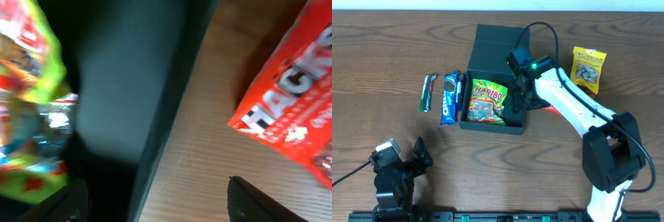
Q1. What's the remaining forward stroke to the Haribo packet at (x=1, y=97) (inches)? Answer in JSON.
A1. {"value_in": 2.3}

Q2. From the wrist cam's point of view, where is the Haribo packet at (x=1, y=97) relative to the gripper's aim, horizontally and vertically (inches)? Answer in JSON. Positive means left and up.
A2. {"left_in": 4.0, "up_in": 1.0}

